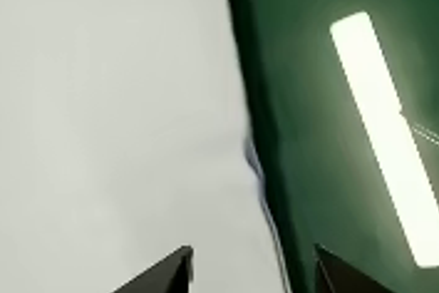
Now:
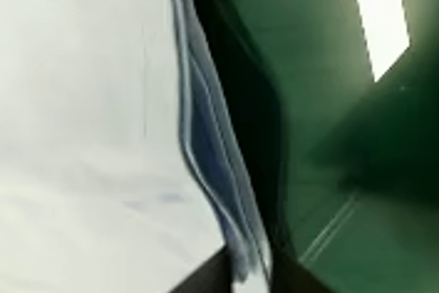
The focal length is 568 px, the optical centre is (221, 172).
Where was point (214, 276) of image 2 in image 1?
on the gripper
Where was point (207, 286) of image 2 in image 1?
on the gripper
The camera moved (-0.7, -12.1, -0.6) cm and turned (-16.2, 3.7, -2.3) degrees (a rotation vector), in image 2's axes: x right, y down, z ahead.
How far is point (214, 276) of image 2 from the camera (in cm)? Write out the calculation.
Match in image 1: it moves with the camera, so can't triangulate
Estimated depth ≈ 14.1 cm
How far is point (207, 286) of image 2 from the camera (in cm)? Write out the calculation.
Match in image 1: it moves with the camera, so can't triangulate
Estimated depth ≈ 13.5 cm
